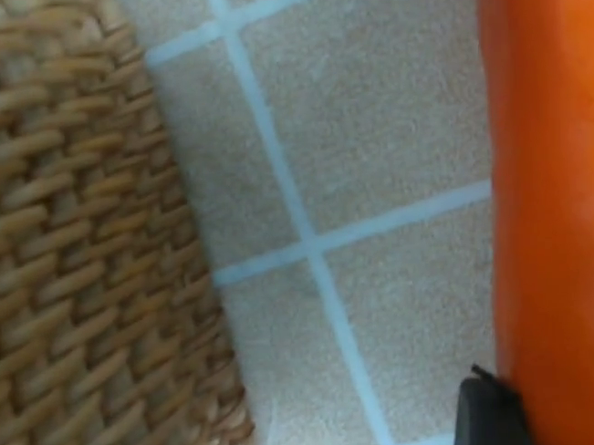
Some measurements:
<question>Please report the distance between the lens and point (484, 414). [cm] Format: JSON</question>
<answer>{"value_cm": 9.9}</answer>
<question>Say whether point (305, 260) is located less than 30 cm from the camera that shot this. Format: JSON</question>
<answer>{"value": true}</answer>
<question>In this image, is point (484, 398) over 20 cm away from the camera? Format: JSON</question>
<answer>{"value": false}</answer>
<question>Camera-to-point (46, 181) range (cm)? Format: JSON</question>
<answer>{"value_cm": 11.4}</answer>
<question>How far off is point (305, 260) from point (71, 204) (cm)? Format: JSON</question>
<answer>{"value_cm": 4.3}</answer>
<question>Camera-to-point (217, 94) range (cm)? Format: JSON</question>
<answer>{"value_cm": 14.4}</answer>
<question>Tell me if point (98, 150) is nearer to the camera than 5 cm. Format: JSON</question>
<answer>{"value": false}</answer>
